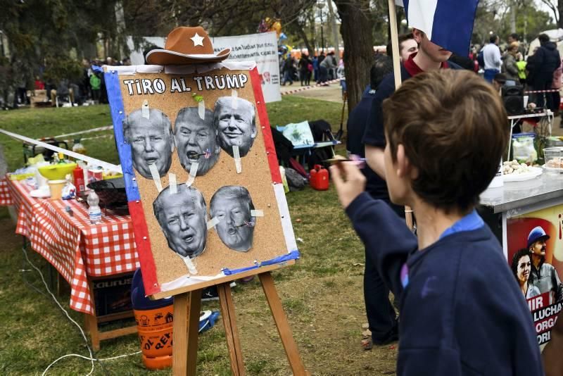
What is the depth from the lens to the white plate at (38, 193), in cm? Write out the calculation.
Edge pixels: (30, 194), (50, 193)
True size across the view: about 17.4 cm
Apparent size = sqrt((50 - 30)^2 + (194 - 193)^2) = 20 px
Focal length: about 620 px
Distance from the camera = focal length * true size / apparent size = 620 * 17.4 / 20 = 539.4 cm
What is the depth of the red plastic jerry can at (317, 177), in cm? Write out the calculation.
Edge pixels: (319, 164), (319, 190)
True size across the view: about 36.8 cm
Apparent size = 190 - 164 = 26 px
Distance from the camera = focal length * true size / apparent size = 620 * 36.8 / 26 = 877.5 cm
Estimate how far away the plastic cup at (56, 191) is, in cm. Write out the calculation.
Edge pixels: (56, 180), (56, 199)
True size across the view: about 16.6 cm
Apparent size = 199 - 180 = 19 px
Distance from the camera = focal length * true size / apparent size = 620 * 16.6 / 19 = 541.7 cm
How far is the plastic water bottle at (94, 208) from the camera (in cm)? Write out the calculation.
Edge pixels: (90, 189), (96, 223)
True size across the view: about 24.3 cm
Apparent size = sqrt((96 - 90)^2 + (223 - 189)^2) = 35 px
Distance from the camera = focal length * true size / apparent size = 620 * 24.3 / 35 = 430.5 cm
